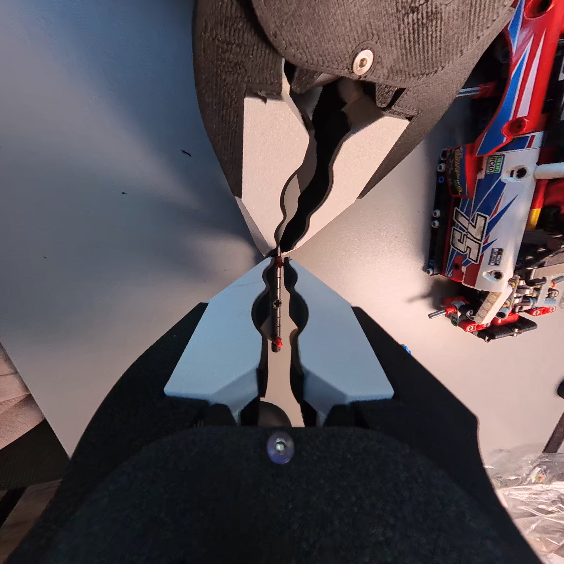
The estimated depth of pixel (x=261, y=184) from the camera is one hundred two millimetres.
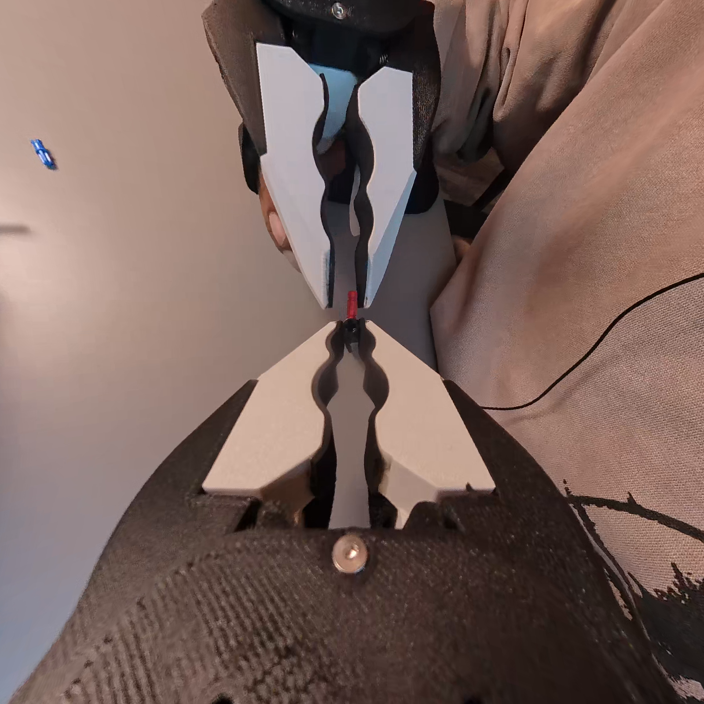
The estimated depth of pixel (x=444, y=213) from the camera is three hundred twenty millimetres.
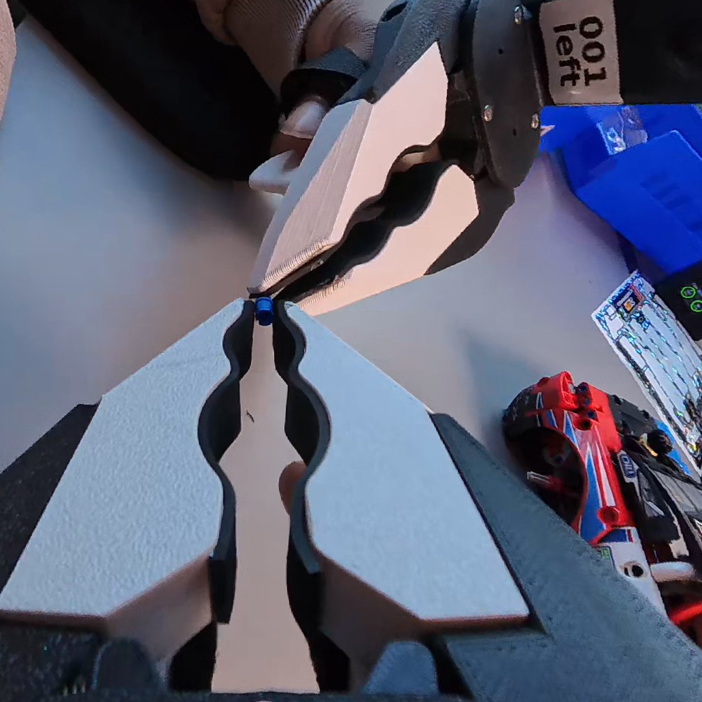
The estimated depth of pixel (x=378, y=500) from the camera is eighty millimetres.
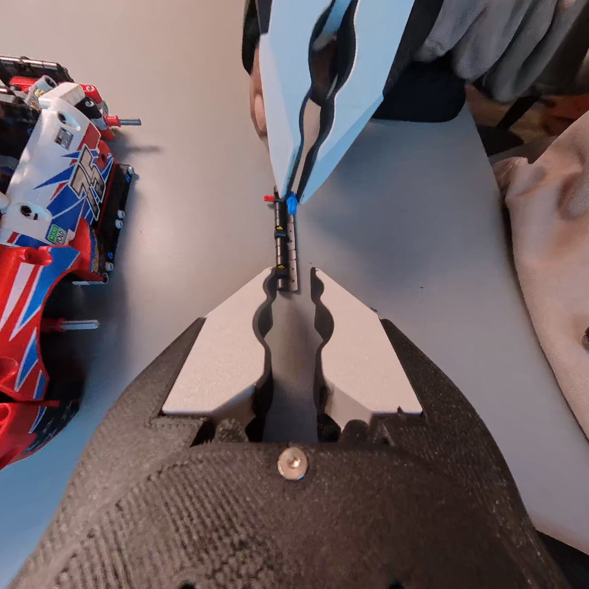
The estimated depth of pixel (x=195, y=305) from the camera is one hundred fifty-seven millimetres.
